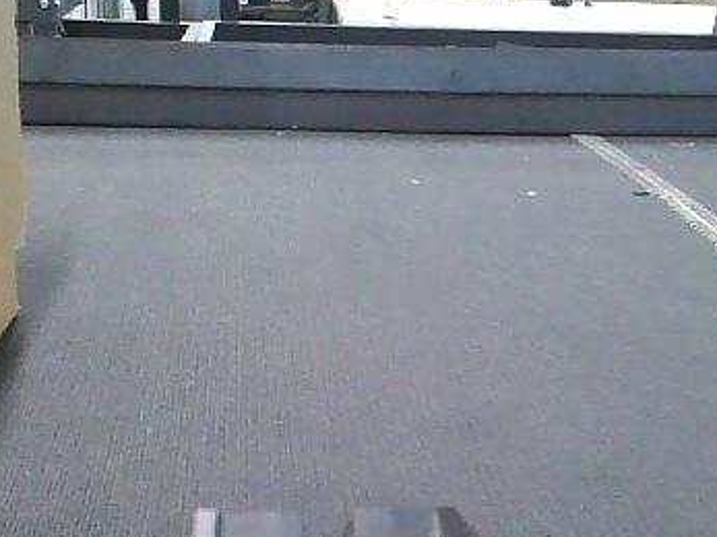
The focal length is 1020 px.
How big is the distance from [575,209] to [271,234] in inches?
9.31

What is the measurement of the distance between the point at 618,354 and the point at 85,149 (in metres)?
0.539

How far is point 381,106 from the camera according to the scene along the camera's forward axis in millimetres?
993

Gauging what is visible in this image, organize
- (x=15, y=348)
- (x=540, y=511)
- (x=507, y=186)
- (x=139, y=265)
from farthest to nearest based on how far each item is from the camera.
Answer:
1. (x=507, y=186)
2. (x=139, y=265)
3. (x=15, y=348)
4. (x=540, y=511)

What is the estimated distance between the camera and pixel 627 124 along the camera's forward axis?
1.027 m

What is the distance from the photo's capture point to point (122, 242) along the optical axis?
2.243 feet

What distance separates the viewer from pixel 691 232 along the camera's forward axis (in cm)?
74.4

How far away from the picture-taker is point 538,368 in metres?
0.527

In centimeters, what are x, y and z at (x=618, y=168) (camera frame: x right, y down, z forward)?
(22.3, -8.6, 89.3)

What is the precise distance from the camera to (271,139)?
0.957 m

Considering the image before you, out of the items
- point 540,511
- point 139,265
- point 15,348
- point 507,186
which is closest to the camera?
point 540,511

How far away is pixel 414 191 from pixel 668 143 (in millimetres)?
291

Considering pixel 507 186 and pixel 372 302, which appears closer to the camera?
pixel 372 302

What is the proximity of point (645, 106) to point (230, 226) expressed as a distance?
0.493 metres

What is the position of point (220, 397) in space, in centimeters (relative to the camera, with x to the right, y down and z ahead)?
(-6.6, 6.2, 48.3)

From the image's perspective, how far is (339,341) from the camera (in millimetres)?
548

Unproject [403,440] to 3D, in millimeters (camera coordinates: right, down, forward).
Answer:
(20, 77, 452)

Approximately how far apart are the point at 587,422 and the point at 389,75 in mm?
572

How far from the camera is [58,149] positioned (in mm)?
899

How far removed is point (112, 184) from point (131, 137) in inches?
5.77

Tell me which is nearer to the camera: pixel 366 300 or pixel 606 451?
pixel 606 451

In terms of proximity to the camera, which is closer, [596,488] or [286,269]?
[596,488]

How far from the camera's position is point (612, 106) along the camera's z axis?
3.338ft
